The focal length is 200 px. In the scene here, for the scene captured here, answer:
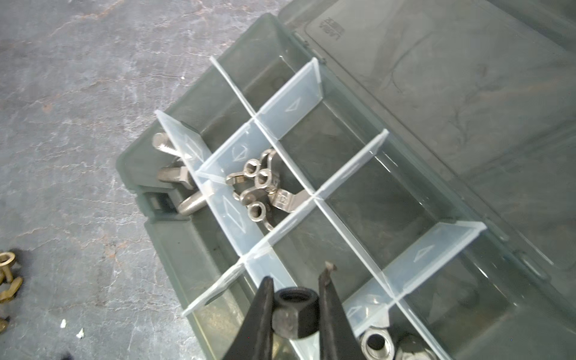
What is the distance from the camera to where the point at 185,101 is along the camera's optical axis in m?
0.19

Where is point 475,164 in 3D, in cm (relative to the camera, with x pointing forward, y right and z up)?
(16.8, 15.2, 0.8)

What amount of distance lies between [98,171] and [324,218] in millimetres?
298

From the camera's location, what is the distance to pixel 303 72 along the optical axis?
0.514ft

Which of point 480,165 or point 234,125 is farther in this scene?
point 234,125

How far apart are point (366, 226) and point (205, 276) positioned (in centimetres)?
15.3

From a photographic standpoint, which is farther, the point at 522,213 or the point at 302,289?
the point at 522,213

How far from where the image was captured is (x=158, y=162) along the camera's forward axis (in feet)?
0.71

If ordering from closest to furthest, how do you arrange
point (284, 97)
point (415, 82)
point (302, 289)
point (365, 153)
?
point (302, 289) < point (365, 153) < point (284, 97) < point (415, 82)

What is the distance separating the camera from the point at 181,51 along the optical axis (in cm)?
27.0

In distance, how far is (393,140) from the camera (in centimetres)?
14.2

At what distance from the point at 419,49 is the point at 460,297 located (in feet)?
0.67

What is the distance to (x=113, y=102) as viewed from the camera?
28.3 cm

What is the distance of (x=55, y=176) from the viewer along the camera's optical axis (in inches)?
11.20

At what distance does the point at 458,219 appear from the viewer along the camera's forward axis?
0.453 ft

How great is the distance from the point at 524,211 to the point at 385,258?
0.352 feet

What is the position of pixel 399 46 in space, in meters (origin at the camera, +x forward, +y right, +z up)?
(0.200, 0.106, 0.118)
